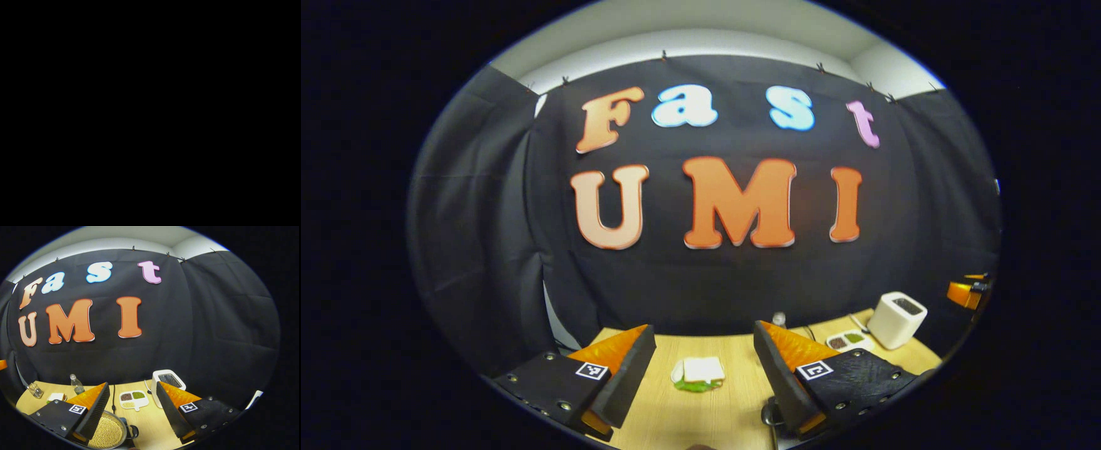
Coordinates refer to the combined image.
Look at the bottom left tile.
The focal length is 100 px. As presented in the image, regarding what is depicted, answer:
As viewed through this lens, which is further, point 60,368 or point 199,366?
point 199,366

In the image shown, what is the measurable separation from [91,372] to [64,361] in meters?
0.234

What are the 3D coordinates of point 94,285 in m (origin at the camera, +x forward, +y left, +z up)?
(0.532, 0.364, 0.425)

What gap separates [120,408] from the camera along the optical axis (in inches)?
15.53

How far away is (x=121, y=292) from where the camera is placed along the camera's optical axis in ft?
2.026

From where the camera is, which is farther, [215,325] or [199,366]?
[199,366]

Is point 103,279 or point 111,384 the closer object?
point 103,279

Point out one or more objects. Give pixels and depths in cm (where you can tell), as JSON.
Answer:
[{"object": "divided dish", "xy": [133, 399], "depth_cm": 46.7}, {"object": "toaster", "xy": [168, 381], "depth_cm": 46.8}, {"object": "sandwich", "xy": [57, 397]}]

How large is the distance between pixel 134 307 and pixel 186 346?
597 millimetres

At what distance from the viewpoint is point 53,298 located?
411mm

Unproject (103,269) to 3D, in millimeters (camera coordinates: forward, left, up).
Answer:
(534, 313, 611)

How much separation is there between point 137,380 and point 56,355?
687 millimetres

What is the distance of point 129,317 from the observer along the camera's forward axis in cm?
66.7

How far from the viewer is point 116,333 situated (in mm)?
645

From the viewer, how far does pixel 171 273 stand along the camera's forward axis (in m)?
0.747

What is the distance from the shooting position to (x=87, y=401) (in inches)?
2.75

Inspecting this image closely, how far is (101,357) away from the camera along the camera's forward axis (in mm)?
628

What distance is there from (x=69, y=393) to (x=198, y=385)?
110.8 centimetres
